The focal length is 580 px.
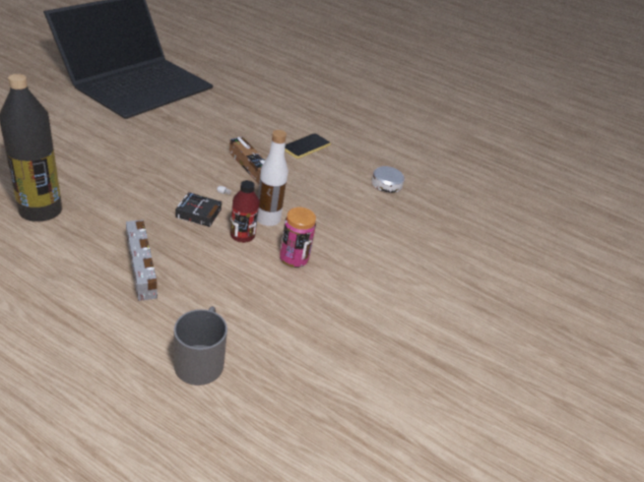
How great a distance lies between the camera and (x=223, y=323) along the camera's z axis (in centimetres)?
98.6

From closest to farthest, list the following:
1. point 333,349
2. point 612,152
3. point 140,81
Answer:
1. point 333,349
2. point 140,81
3. point 612,152

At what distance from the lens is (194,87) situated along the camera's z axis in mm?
1788

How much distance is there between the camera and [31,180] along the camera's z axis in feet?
3.815

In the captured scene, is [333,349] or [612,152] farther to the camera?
[612,152]

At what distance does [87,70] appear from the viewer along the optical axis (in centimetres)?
170.3

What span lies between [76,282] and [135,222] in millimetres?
171

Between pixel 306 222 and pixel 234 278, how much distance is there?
0.624 feet

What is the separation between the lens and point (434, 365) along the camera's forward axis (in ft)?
3.642

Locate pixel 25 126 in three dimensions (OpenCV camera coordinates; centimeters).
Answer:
(-56.2, -21.7, 108.6)

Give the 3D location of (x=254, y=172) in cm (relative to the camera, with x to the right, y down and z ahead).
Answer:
(-17.2, -17.4, 146.7)

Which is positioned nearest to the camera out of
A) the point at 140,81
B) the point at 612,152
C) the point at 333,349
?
the point at 333,349

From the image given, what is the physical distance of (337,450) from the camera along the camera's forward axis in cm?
94.2

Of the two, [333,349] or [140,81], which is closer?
[333,349]

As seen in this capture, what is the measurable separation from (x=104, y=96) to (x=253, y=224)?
720 millimetres

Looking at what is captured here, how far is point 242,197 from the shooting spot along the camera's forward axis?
122.2 cm

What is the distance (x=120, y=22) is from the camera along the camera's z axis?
1775mm

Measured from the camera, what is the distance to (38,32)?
192.7cm

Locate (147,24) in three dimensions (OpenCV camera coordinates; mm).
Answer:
(-565, -701, 1846)

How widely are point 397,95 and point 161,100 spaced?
2.656 ft

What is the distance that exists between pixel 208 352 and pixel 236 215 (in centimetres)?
38.5

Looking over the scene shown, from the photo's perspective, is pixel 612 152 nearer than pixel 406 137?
No

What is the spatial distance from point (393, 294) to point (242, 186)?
0.395 metres
